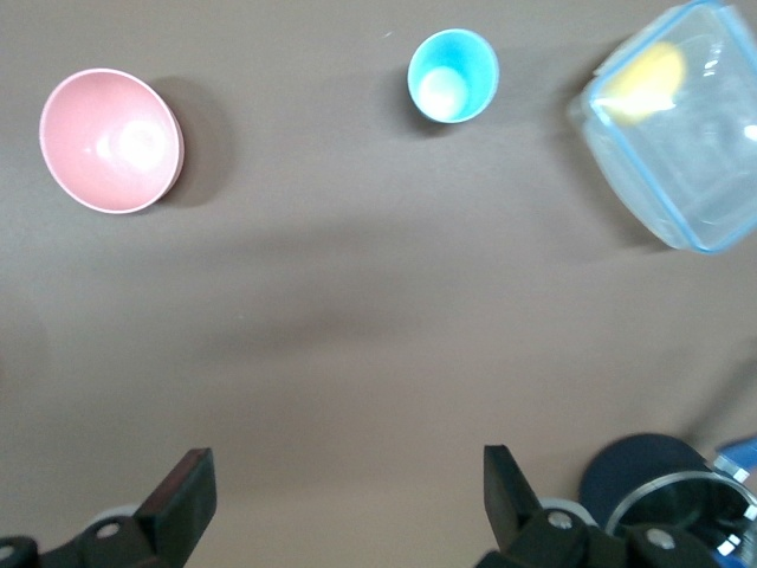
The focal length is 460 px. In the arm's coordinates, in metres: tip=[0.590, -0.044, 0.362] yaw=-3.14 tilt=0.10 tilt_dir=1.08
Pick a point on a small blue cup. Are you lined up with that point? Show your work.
Small blue cup: at (453, 71)
Spot straight below the gripper: (383, 273)
Gap right in the picture ≈ 0.073 m
Gap up in the picture ≈ 0.211 m
Picture right, in the arm's axes = (cos(yaw), sin(yaw)) = (cos(-3.14), sin(-3.14)) = (-1.000, -0.002)
Picture up, in the arm's axes = (-sin(yaw), cos(yaw)) = (0.002, -1.000)
Move = gap right * picture right + gap up * picture up = 0.073 * (-1.000, -0.002) + 0.211 * (0.002, -1.000) = (-0.073, -0.211) m
Goal = tip + move = (0.590, -0.044) + (-0.073, -0.211) = (0.517, -0.255) m
Distance to move = sqrt((-0.073)^2 + (-0.211)^2) = 0.223 m
Lined up (within 0.02 m)? 0.223 >= 0.02, so no
